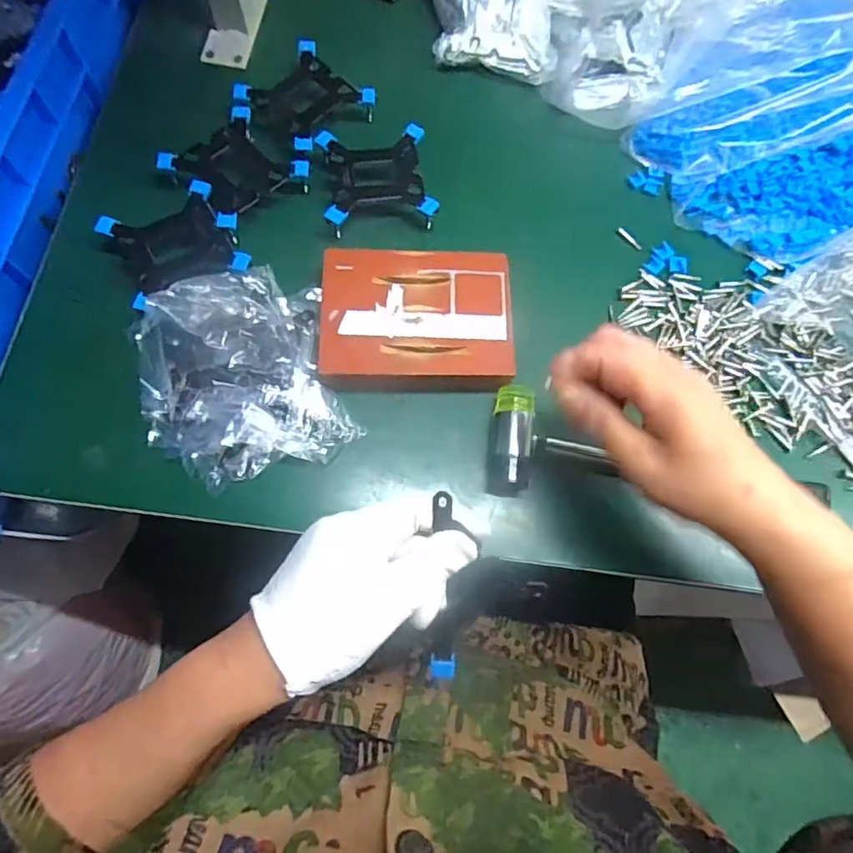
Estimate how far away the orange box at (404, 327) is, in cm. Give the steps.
Opposite edges: (319, 318), (512, 318)
Actual span ≈ 14.1 cm
Span in pixels = 512 - 319 = 193 px
Focal length ≈ 550 px
Distance from the camera = focal length · actual span / span in pixels = 550 · 14.1 / 193 = 40.2 cm
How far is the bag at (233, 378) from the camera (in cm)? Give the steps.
Opposite edges: (204, 275), (253, 479)
Actual span ≈ 14.6 cm
Span in pixels = √((253 - 204)² + (479 - 275)²) = 210 px
Distance from the camera = focal length · actual span / span in pixels = 550 · 14.6 / 210 = 38.2 cm
